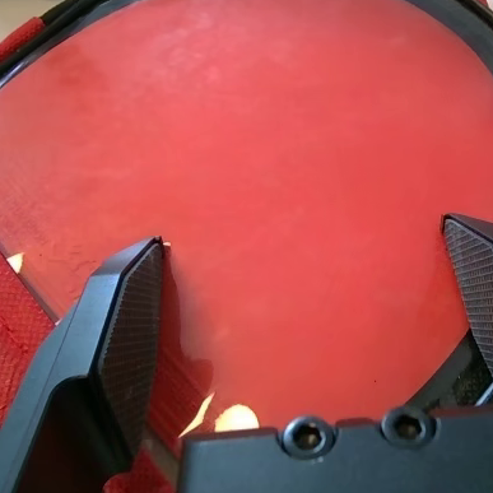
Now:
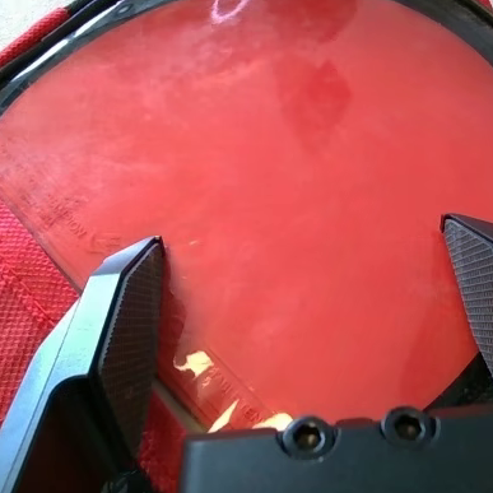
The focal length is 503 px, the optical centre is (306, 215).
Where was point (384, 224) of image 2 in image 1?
[350, 225]
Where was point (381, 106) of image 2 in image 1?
[353, 99]
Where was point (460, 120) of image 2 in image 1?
[437, 112]
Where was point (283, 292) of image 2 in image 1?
[243, 297]
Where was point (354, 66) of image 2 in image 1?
[326, 58]
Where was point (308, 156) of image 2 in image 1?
[275, 154]
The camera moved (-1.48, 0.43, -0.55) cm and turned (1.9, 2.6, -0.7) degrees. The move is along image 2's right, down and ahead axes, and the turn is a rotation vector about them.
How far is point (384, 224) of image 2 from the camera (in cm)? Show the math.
Match in image 1: (350, 225)
Lens distortion: small
Without the rotation = (350, 225) rotated by (-1.9, -2.6, 0.7) degrees = (327, 242)
Shift in x = 327 - 384 = -57 px
Pixels from centre = 327 - 306 = 21 px
Depth = (focal length · move right - pixels from centre · move ahead) / shift = (503 · (-1.48) - 21 · (-0.55)) / (-57) = (-744.44 - (-11.55)) / (-57) = -732.89 / (-57) = 12.9 cm
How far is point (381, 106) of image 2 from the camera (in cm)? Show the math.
Match in image 1: (353, 99)
Lens distortion: small
Without the rotation = (353, 99) rotated by (-1.9, -2.6, 0.7) degrees = (331, 117)
Shift in x = 331 - 381 = -50 px
Pixels from centre = 331 - 306 = 25 px
Depth = (focal length · move right - pixels from centre · move ahead) / shift = (503 · (-1.48) - 25 · (-0.55)) / (-50) = (-744.44 - (-13.75)) / (-50) = -730.69 / (-50) = 14.6 cm
